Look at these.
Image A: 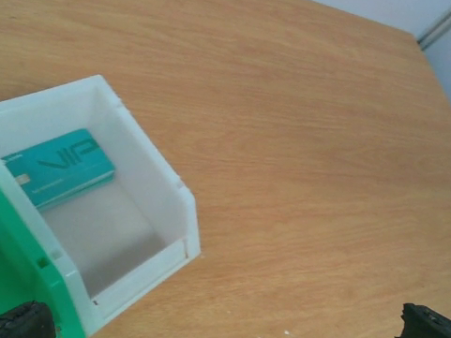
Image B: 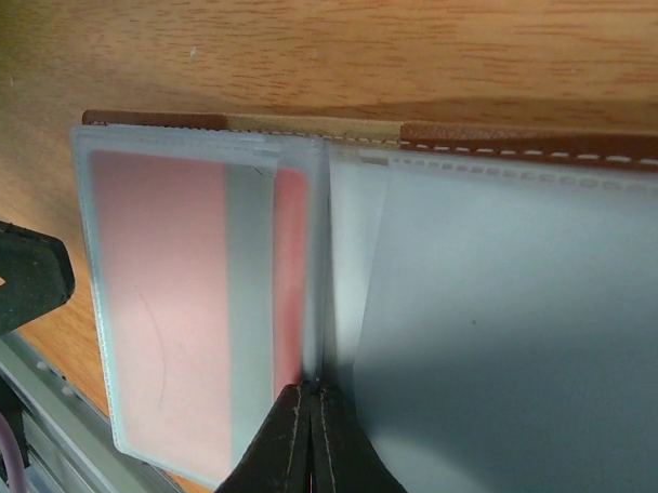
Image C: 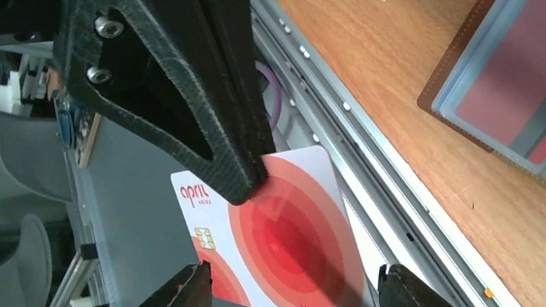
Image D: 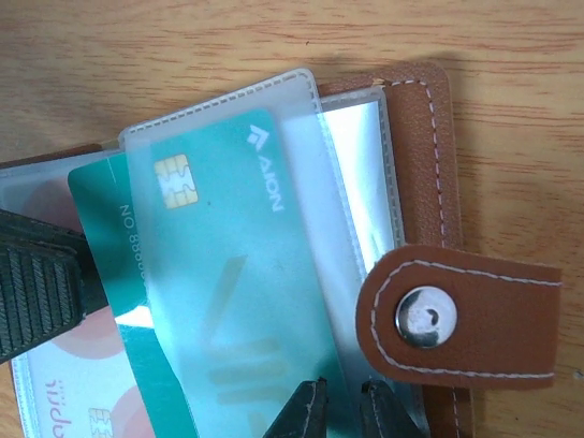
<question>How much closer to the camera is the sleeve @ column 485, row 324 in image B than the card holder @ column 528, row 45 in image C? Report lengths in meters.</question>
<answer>0.131 meters</answer>
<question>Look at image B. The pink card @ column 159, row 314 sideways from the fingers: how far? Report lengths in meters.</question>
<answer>Left 0.038 meters</answer>
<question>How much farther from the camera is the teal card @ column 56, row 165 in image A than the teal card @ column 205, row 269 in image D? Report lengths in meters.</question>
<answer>0.235 meters</answer>
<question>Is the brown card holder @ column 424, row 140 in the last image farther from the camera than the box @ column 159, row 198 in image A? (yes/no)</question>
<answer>No</answer>
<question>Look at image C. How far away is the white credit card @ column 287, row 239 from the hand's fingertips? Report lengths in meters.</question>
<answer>~0.017 meters</answer>
